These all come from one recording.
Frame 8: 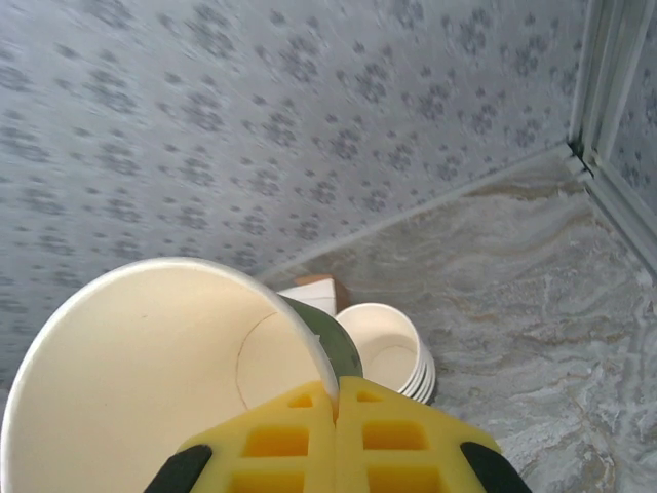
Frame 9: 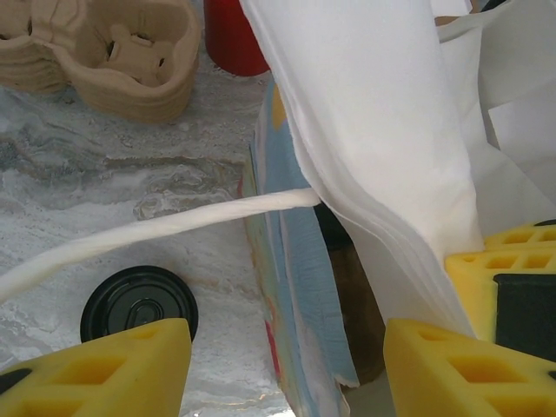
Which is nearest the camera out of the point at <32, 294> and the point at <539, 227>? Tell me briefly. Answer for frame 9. The point at <539, 227> is closer.
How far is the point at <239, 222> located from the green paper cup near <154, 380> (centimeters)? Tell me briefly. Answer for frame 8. I get 46.5 centimeters.
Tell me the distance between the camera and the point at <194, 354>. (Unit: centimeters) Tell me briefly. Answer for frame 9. 32.8 centimeters from the camera.
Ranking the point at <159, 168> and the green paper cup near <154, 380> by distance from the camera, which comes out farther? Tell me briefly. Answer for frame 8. Farther: the point at <159, 168>
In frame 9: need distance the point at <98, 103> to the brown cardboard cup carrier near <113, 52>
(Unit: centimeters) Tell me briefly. 5.2 centimeters or so.
